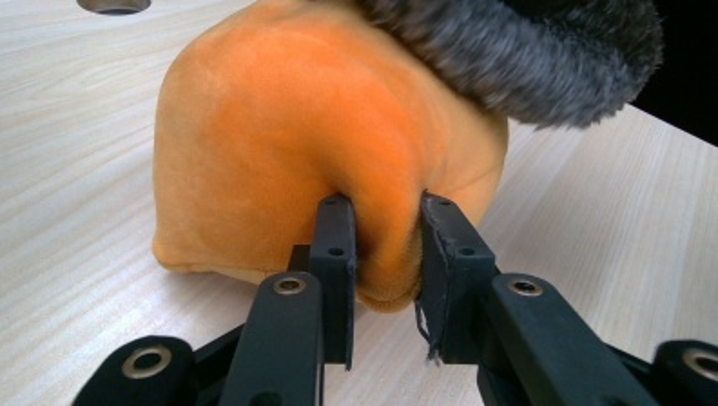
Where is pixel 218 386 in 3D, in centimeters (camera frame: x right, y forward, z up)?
(-2.3, 6.3, -3.0)

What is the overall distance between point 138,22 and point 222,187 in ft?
0.82

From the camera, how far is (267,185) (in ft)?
0.32

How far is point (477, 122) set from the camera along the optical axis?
0.371ft

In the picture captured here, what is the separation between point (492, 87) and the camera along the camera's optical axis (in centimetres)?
12.0

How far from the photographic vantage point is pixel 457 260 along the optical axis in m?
0.07

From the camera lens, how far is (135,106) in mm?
220

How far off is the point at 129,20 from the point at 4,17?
7.2 centimetres

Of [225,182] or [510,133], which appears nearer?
[225,182]

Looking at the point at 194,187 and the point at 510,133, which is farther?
the point at 510,133

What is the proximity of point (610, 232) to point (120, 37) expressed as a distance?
1.098 feet

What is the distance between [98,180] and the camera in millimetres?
181

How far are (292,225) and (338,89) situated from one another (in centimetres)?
3.9

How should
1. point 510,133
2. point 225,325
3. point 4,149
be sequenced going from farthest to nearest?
point 510,133 → point 4,149 → point 225,325

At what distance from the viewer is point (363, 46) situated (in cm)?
8.8

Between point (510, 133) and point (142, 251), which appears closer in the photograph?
point (142, 251)

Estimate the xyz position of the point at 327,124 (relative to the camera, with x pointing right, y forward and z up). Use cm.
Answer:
(-0.7, 8.6, 1.7)

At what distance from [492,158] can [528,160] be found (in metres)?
0.15

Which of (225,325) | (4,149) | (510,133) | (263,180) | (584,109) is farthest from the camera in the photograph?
(510,133)

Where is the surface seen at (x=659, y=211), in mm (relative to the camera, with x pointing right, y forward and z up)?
(190, 251, -5)

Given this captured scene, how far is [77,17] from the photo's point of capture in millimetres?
268

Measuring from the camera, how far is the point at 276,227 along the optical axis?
10.6 centimetres
